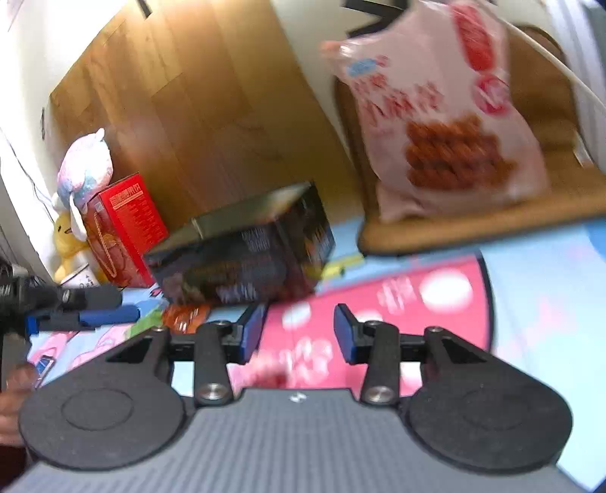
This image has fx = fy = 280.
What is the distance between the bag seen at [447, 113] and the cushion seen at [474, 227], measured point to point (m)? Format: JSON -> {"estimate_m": 0.103}
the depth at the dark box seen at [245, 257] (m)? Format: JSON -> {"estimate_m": 0.227}
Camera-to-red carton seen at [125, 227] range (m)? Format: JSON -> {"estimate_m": 0.413}
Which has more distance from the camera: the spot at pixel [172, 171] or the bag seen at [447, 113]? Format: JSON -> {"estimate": "spot at pixel [172, 171]"}
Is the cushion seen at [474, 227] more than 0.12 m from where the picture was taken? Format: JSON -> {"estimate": true}
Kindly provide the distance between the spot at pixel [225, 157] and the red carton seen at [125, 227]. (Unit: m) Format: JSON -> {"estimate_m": 0.208}
